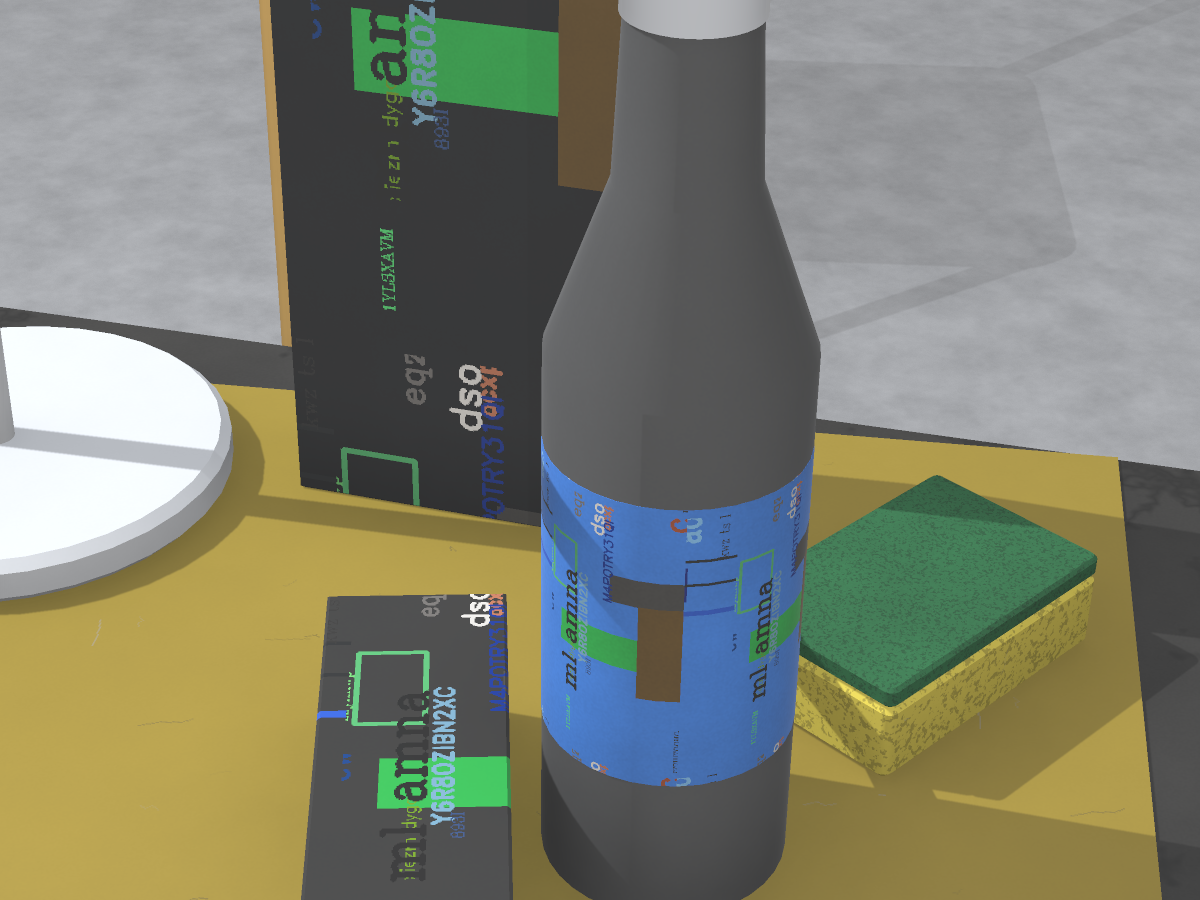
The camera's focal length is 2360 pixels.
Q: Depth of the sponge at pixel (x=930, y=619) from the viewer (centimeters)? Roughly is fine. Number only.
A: 61
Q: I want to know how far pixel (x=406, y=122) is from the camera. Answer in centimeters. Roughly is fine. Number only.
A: 63
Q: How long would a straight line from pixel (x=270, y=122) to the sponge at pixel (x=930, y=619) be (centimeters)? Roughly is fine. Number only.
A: 161
